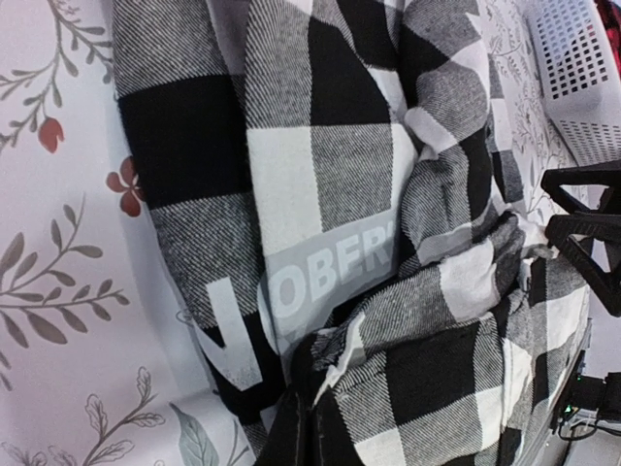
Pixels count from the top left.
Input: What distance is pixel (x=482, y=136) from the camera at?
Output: about 13.2 centimeters
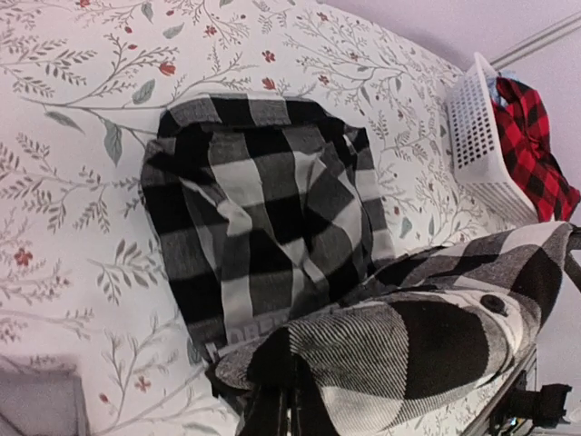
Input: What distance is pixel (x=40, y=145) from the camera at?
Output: about 18.3 centimeters
